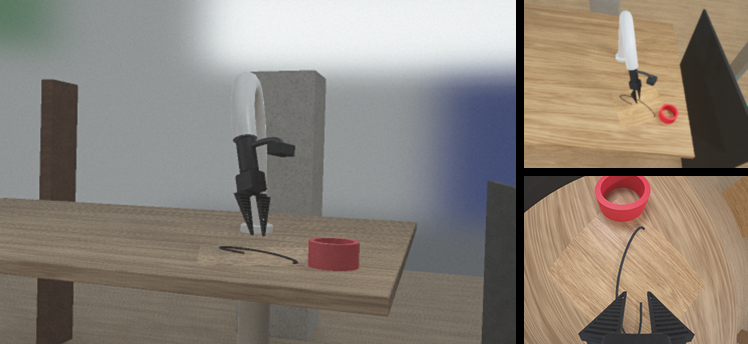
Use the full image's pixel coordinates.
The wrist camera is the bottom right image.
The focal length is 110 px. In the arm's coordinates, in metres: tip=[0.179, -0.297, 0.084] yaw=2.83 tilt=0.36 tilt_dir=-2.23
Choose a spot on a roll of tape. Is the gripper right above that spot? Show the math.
Roll of tape: pixel (622, 210)
Spot straight below the gripper: (634, 288)
Gap right in the image ≈ -0.023 m
Gap up in the image ≈ 0.124 m
Image right, in the arm's axes = (cos(yaw), sin(yaw)) = (cos(2.83), sin(2.83)) = (-0.952, 0.307)
Image up, in the arm's axes = (-sin(yaw), cos(yaw)) = (-0.307, -0.952)
Move = gap right × image right + gap up × image up = -0.023 × (-0.952, 0.307) + 0.124 × (-0.307, -0.952) = (-0.016, -0.125) m
Target = tip + move = (0.179, -0.297) + (-0.016, -0.125) = (0.163, -0.422) m
Length of the move = √((-0.016)² + (-0.125)²) = 0.126 m
Lined up (within 0.02 m)? 0.126 ≥ 0.02, so no
